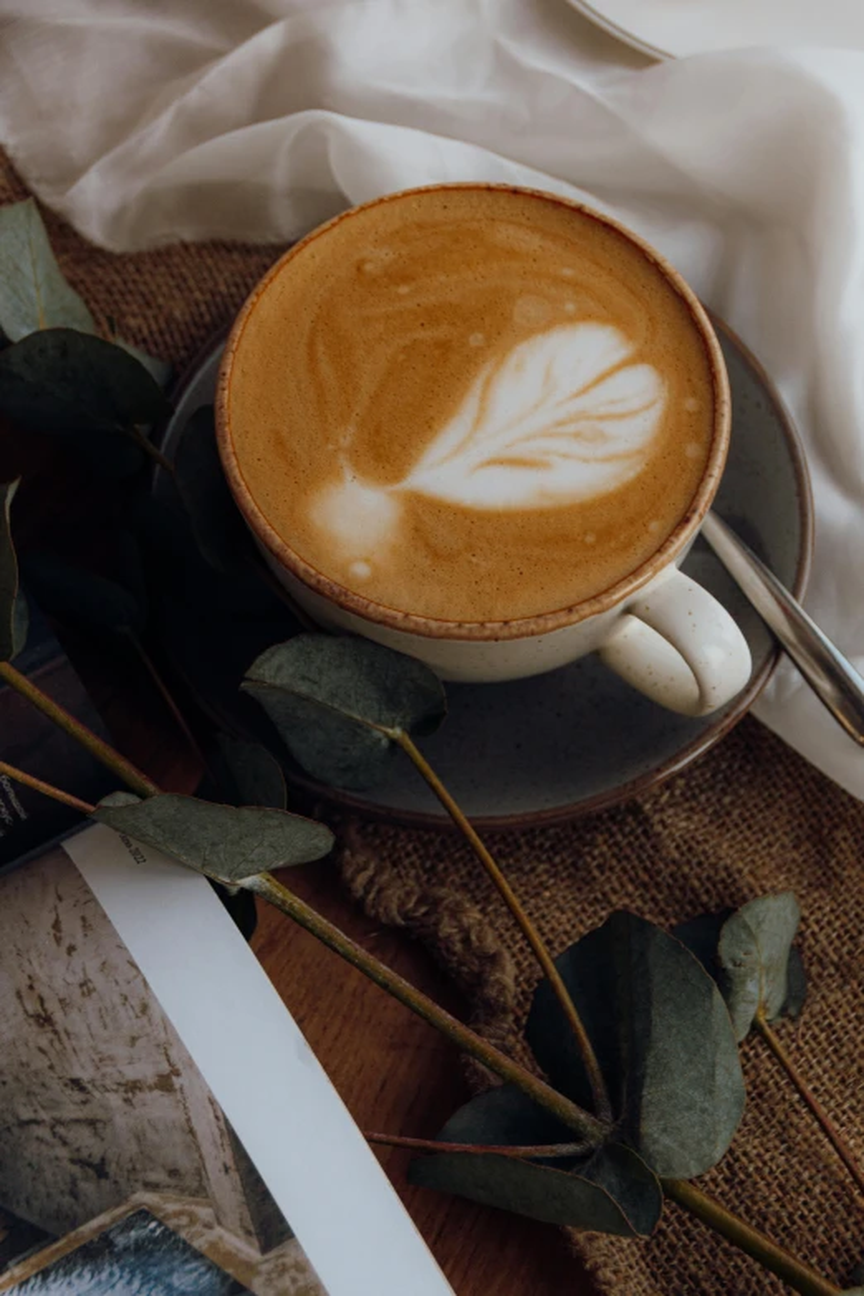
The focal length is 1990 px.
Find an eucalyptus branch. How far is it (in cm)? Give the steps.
Position in the image: (522, 922)
Endpoints: (403, 730), (611, 1114)
Size in pixels = √((611 − 403)² + (1114 − 730)²) = 437 px
Actual size ≈ 8.6 cm
Depth = focal length × actual size ÷ size in pixels = 1990 × 8.6 ÷ 437 = 39.2 cm
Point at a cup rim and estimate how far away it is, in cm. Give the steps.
Position in the image: (518, 623)
Endpoints: (225, 474), (727, 444)
Size in pixels = √((727 − 225)² + (474 − 444)²) = 503 px
Actual size ≈ 10.2 cm
Depth = focal length × actual size ÷ size in pixels = 1990 × 10.2 ÷ 503 = 40.4 cm
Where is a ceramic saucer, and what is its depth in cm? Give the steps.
Position in the image: (573, 702)
Endpoints: (285, 757), (806, 563)
Size in pixels = √((806 − 285)² + (757 − 563)²) = 556 px
Actual size ≈ 12.4 cm
Depth = focal length × actual size ÷ size in pixels = 1990 × 12.4 ÷ 556 = 44.4 cm
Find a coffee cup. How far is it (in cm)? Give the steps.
Position in the image: (485, 442)
Endpoints: (282, 259), (748, 676)
Size in pixels = √((748 − 282)² + (676 − 259)²) = 625 px
Actual size ≈ 13.3 cm
Depth = focal length × actual size ÷ size in pixels = 1990 × 13.3 ÷ 625 = 42.3 cm
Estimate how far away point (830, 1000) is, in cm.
44.3
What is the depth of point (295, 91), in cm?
49.7
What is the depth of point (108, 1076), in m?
0.41
